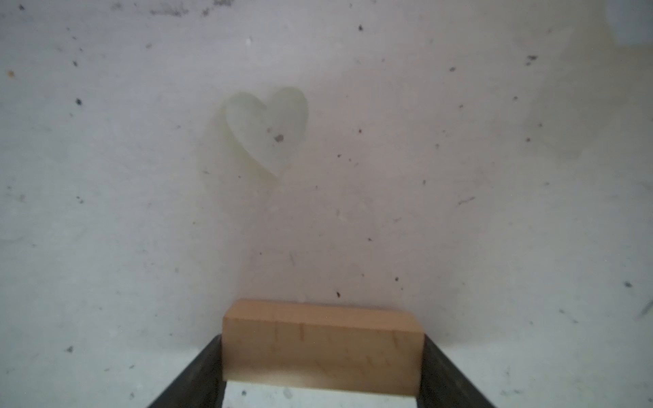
Roughly how far is the plain tan wooden plank at (x=321, y=342) from the spot at pixel (x=487, y=40) in the actual scene? Report lengths in millimetres. No need to be exact. Answer in JSON.
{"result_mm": 127}
What depth does the camera see the plain tan wooden plank at (x=321, y=342) at? Report lengths in millimetres. No need to be exact. Answer in JSON.
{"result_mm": 82}
What distance separates the spot at pixel (x=511, y=302) from the camera? Report lengths in millimetres. No need to be exact. Answer in JSON.
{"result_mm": 101}
Find the distance between the spot at pixel (x=487, y=40) and the camera. Report lengths in millimetres. No need to be exact. Answer in JSON.
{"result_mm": 91}
Find the distance between the spot at pixel (x=511, y=302) and the spot at pixel (x=409, y=49). Report lengths in millimetres. No need to be exact. Answer in JSON.
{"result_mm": 110}
Range to the spot at pixel (x=157, y=318)? Report lengths in millimetres. No need to be exact. Answer in JSON.
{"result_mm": 100}
Depth to the spot at pixel (x=433, y=358), please. Report lengths in millimetres. No need to be exact. Answer in JSON.
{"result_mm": 77}
